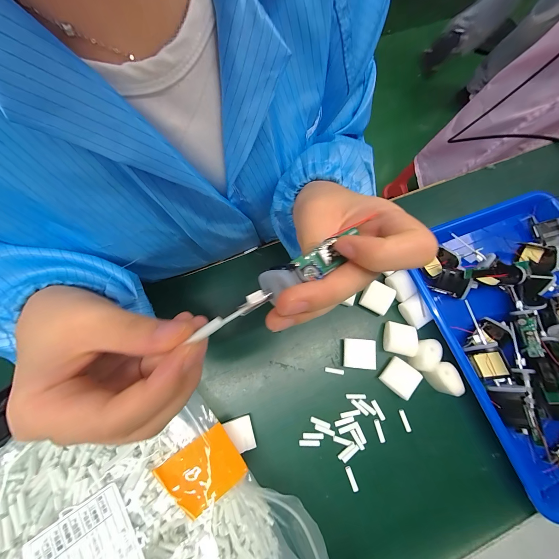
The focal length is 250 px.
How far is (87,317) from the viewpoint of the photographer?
0.120m

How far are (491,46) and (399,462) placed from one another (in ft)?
7.223

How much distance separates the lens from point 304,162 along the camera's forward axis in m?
0.188

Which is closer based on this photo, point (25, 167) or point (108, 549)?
point (25, 167)

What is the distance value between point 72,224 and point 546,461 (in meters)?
0.514

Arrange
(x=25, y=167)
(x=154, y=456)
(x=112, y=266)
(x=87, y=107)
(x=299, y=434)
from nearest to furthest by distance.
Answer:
(x=87, y=107) → (x=25, y=167) → (x=112, y=266) → (x=154, y=456) → (x=299, y=434)

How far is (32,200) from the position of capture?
16.0 cm

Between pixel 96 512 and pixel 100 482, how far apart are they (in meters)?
0.022

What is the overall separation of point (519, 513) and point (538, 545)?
60.5cm

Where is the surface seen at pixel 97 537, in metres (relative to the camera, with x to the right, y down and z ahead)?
(-0.144, 0.204, 0.198)

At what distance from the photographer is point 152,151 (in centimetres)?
14.3

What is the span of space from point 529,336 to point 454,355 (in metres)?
0.087

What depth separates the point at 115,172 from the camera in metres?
0.161

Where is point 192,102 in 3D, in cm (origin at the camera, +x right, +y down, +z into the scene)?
(-5.2, -10.5, 15.0)

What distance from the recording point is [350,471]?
0.894 ft

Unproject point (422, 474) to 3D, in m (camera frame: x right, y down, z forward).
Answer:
(0.161, 0.219, 0.280)

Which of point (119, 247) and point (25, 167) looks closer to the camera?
point (25, 167)

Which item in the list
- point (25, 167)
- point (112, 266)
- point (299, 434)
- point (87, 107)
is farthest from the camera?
point (299, 434)

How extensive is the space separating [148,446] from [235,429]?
85 millimetres

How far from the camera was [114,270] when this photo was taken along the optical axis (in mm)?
188

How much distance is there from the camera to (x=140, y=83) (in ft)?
0.425

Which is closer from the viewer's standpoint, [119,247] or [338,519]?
[119,247]

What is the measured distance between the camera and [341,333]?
314 millimetres
